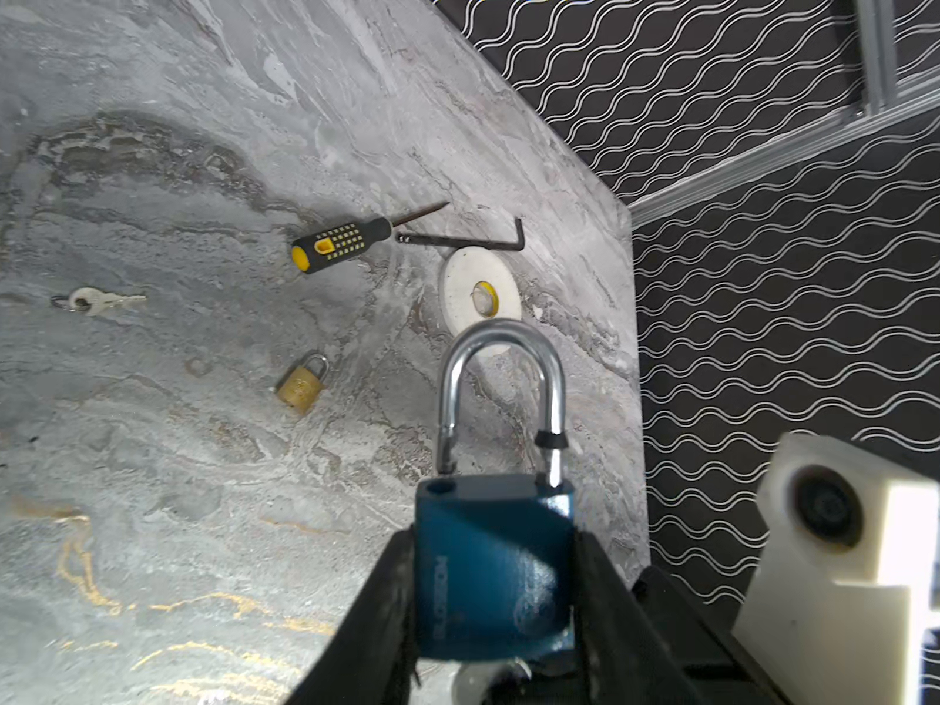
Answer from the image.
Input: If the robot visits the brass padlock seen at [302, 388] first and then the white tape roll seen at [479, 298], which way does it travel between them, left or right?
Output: right
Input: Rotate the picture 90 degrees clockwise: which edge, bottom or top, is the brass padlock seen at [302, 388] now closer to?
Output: top
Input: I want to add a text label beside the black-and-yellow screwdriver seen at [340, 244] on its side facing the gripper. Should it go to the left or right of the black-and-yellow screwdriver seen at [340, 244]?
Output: right
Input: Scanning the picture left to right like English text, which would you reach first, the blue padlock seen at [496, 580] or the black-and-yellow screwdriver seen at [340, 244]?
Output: the black-and-yellow screwdriver
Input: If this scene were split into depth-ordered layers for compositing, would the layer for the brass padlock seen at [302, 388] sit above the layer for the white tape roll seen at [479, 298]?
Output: yes
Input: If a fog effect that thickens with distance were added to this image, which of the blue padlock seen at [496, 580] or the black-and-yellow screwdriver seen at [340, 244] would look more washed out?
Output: the black-and-yellow screwdriver
